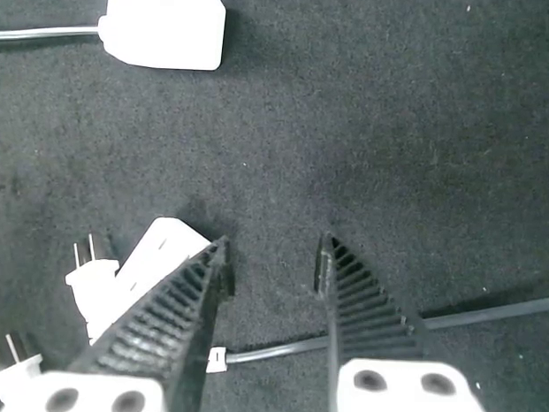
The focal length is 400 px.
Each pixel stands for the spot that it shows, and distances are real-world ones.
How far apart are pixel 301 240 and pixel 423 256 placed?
0.048 metres

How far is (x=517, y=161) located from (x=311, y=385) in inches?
4.70

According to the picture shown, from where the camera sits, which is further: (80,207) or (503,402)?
(80,207)

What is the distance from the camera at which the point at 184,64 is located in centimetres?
17.4

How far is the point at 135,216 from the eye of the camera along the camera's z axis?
185 mm

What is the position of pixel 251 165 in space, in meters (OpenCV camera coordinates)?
(-0.010, -0.017, 0.174)

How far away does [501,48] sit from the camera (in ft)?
0.502

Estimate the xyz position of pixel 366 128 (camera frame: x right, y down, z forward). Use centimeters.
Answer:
(3.7, -3.1, 16.4)

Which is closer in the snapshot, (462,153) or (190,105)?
(462,153)

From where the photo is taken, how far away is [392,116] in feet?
0.530

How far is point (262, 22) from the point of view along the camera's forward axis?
17.3 centimetres

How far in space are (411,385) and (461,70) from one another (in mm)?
126

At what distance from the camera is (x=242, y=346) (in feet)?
0.575

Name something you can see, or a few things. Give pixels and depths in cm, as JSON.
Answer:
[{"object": "socket block", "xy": [163, 248], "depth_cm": 16.2}]

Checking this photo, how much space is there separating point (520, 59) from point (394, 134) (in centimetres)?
5.2

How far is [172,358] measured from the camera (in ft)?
0.276

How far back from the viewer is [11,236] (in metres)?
0.200
